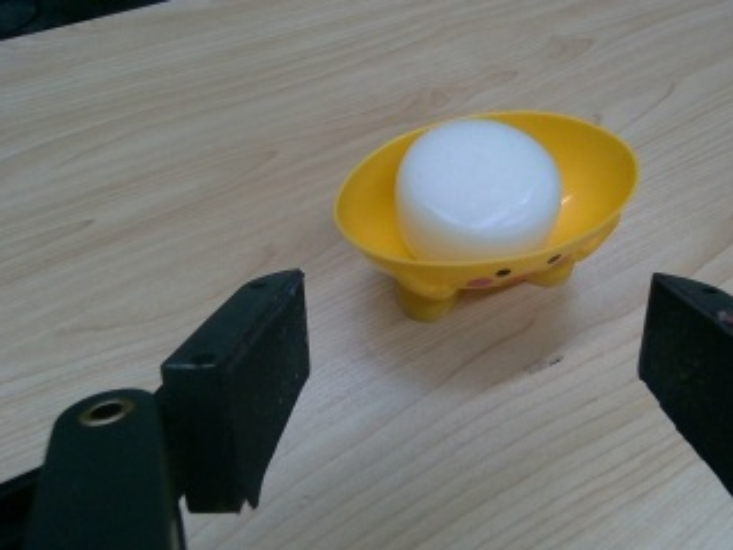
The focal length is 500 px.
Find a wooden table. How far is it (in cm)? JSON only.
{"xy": [113, 173], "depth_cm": 26.7}
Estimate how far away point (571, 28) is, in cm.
35.2
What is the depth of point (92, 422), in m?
0.062
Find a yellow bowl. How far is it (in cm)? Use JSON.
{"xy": [594, 173], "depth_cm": 22.1}
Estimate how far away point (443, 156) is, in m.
0.191
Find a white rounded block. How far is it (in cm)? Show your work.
Location: (475, 191)
Endpoints: (397, 190), (560, 190)
Apparent size = 560 - 397 = 163 px
Physical size ≈ 6.2 cm
Distance from the camera = focal length · physical size / apparent size = 500 · 6.2 / 163 = 19.0 cm
